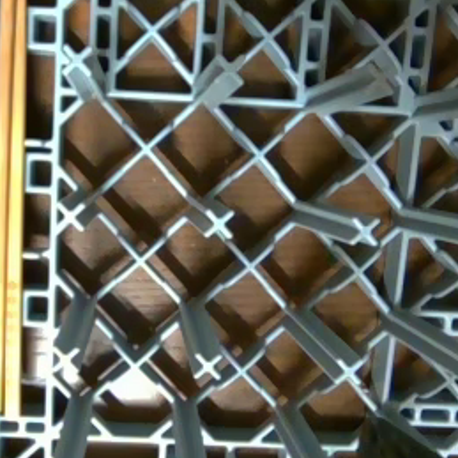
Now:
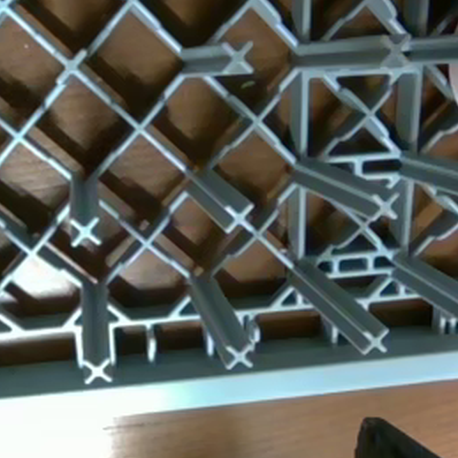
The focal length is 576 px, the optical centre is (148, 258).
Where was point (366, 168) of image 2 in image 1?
[456, 325]
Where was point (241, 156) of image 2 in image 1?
[336, 299]
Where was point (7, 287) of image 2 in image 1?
[103, 392]
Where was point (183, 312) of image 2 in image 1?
[265, 439]
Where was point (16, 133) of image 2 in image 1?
[139, 258]
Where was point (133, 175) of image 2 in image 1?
[232, 303]
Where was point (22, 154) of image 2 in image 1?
[136, 274]
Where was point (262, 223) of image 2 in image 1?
[352, 365]
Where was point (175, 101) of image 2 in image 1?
[282, 243]
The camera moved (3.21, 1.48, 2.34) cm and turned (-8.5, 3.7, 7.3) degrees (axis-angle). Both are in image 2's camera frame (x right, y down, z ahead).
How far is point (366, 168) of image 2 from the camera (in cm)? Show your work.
Match in image 1: (456, 325)
Lens distortion: small
Without the rotation = (456, 325) rotated by (8.5, -3.7, -7.3) degrees = (410, 203)
Parallax in x = 410 - 366 = 44 px
Pixels from centre = 410 - 148 = 262 px
Depth = (focal length * move right - pixels from centre * move ahead) / parallax = (576 * 3.21 - 262 * 2.34) / 44 = (1848.96 - 613.08) / 44 = 1235.88 / 44 = 28.1 cm
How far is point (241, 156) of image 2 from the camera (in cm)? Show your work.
Match in image 1: (336, 299)
Lens distortion: small
Without the rotation = (336, 299) rotated by (8.5, -3.7, -7.3) degrees = (294, 192)
Parallax in x = 294 - 241 = 53 px
Pixels from centre = 294 - 148 = 146 px
Depth = (focal length * move right - pixels from centre * move ahead) / parallax = (576 * 3.21 - 146 * 2.34) / 53 = (1848.96 - 341.64) / 53 = 1507.32 / 53 = 28.4 cm
